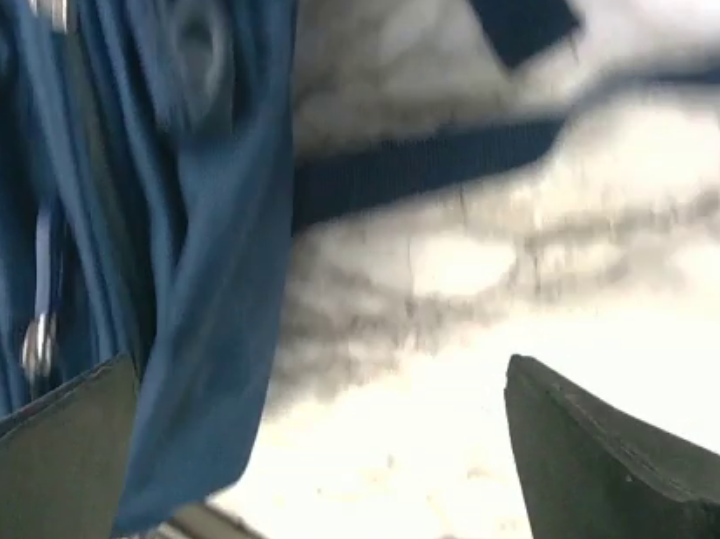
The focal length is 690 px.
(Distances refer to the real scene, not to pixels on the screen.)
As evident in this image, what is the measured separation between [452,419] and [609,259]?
0.313ft

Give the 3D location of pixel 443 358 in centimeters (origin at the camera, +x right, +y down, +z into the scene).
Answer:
(3.2, 3.4, 26.1)

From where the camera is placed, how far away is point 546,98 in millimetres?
201

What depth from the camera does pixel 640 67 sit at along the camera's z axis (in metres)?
0.18

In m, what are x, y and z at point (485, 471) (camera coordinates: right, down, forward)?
(0.051, 0.082, 0.276)

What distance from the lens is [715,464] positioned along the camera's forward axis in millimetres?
85

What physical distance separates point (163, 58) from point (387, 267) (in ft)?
0.39

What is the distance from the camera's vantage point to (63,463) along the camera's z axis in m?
0.11

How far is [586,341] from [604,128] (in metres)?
0.07

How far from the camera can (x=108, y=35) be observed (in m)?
0.16

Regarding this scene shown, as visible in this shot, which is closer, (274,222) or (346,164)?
(274,222)

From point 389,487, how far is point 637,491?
23.8 centimetres

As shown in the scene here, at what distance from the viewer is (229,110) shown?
174 mm

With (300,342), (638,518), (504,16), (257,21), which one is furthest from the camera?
(300,342)

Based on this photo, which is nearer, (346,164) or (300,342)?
(346,164)

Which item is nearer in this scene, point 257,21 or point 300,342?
point 257,21

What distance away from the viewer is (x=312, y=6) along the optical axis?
0.733 feet

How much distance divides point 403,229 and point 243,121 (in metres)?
0.09

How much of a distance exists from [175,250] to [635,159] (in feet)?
0.43

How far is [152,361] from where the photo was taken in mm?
197

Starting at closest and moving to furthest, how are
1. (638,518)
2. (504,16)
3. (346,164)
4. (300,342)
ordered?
1. (638,518)
2. (504,16)
3. (346,164)
4. (300,342)

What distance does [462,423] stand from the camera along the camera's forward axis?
27.0 cm

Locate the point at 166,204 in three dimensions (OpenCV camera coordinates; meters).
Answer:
(-0.051, -0.017, 0.181)
